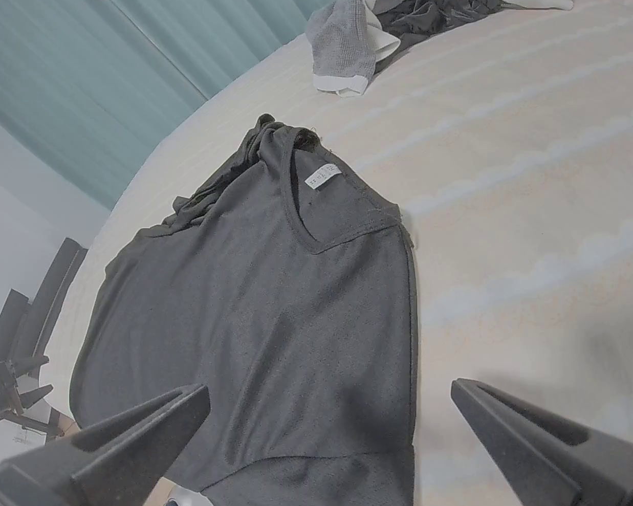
Out of the surface at <518, 209> and the surface at <300, 46>, the one further from the camera is the surface at <300, 46>.
The depth at the surface at <146, 101> is 148.2 cm.
Relative to the camera, the surface at <169, 418> sits at a depth of 6.4 cm.
As far as I can tell, the surface at <413, 470> is 9.5 cm from the camera.
The image puts the surface at <465, 362> at a depth of 11.1 cm.
Looking through the camera, the surface at <458, 117> is about 19.9 cm away.
